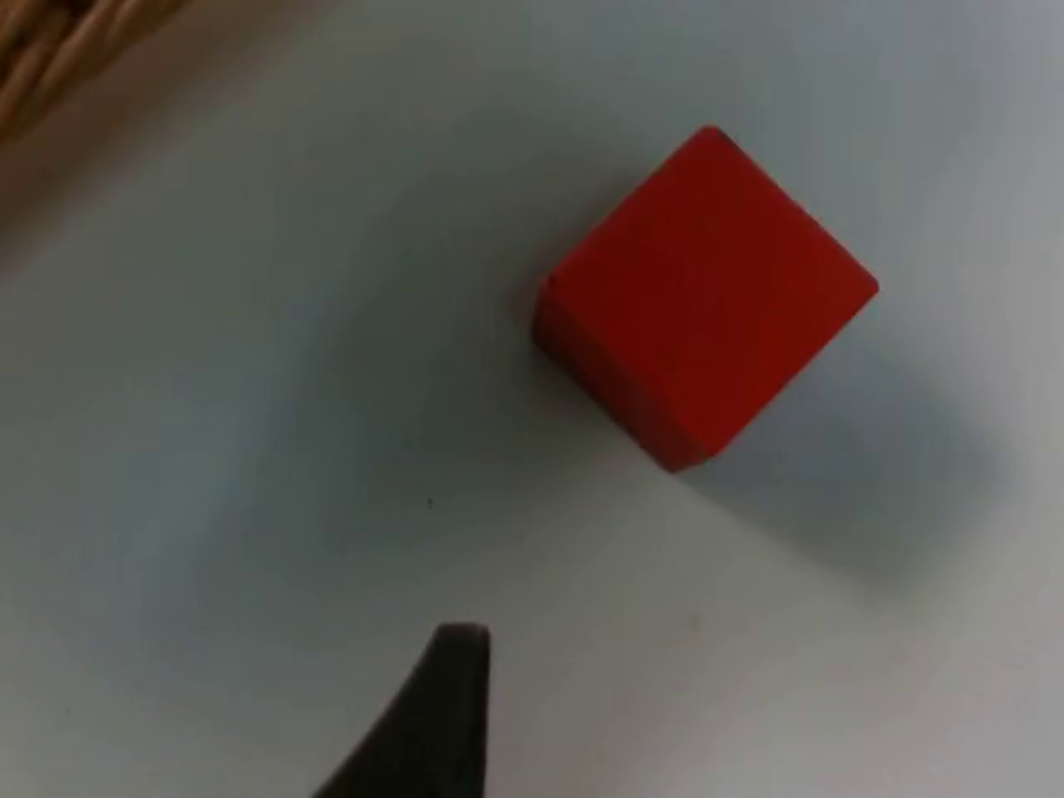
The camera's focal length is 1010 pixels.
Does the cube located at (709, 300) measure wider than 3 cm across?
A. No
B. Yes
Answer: B.
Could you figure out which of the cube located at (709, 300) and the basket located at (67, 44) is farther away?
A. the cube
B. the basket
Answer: B.
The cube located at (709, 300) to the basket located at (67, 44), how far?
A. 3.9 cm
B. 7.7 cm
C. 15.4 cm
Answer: C.
